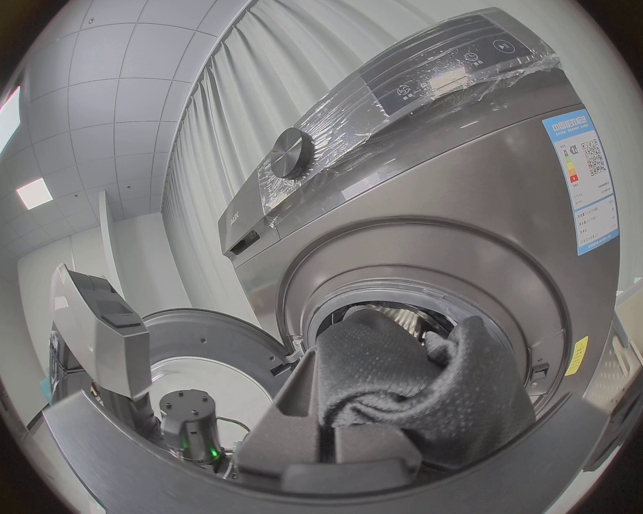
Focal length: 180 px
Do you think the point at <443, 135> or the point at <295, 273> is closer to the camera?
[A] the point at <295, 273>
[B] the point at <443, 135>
B
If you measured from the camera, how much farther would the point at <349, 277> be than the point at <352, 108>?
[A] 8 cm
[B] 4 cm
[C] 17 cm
A
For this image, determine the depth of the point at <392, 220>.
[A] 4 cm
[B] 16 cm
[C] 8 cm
B
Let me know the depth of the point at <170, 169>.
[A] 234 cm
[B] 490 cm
A
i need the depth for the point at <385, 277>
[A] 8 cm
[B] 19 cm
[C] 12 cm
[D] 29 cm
B
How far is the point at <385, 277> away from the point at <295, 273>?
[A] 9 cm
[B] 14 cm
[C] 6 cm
B
